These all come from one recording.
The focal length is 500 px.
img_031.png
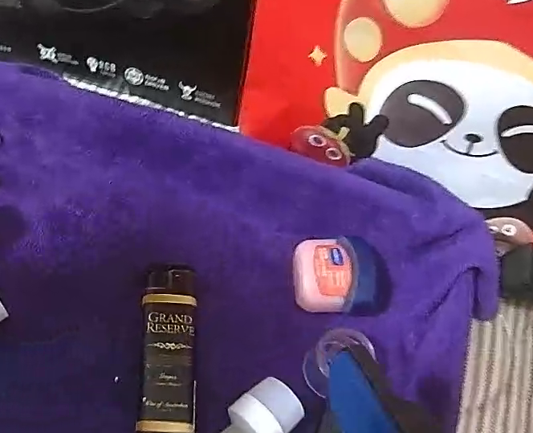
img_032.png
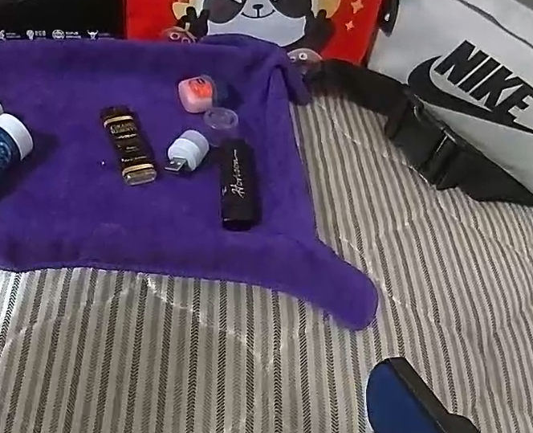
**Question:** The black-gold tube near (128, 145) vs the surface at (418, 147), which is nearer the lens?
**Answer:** The black-gold tube near (128, 145)

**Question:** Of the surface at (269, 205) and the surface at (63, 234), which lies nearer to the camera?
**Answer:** The surface at (63, 234)

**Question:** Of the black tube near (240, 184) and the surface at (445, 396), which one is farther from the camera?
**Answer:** The black tube near (240, 184)

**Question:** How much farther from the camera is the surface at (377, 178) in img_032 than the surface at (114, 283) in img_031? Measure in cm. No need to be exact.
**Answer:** 18 centimetres

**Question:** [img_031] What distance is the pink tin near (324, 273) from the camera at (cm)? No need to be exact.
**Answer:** 22 centimetres

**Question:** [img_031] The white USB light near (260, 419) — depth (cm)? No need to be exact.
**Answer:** 17 centimetres

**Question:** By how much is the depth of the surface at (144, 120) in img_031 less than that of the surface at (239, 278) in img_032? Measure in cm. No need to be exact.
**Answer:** 6 centimetres

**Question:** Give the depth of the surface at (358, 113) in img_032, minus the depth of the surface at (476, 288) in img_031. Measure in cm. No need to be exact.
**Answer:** 22 centimetres

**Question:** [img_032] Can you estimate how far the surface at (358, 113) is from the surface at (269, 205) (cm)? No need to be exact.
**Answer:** 16 centimetres

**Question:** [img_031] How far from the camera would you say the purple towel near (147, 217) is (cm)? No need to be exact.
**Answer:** 24 centimetres

